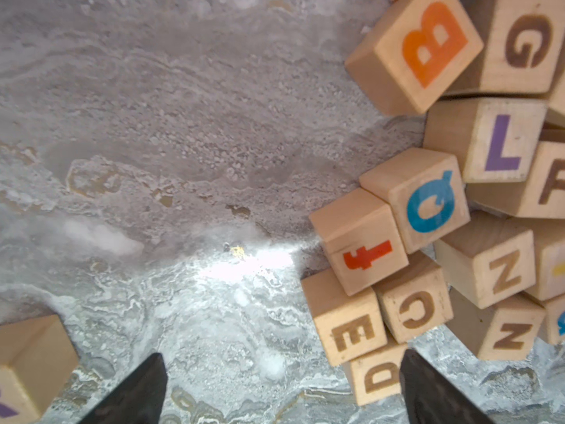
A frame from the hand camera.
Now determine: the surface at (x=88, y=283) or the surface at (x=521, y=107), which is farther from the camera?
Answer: the surface at (x=88, y=283)
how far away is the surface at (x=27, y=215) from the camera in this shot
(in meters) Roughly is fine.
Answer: roughly 0.11 m
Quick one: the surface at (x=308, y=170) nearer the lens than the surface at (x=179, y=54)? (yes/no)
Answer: no
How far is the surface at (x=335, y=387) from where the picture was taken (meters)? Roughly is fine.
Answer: roughly 0.17 m
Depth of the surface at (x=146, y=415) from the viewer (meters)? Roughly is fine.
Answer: roughly 0.08 m
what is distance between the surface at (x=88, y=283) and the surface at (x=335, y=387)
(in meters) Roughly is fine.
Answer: roughly 0.15 m
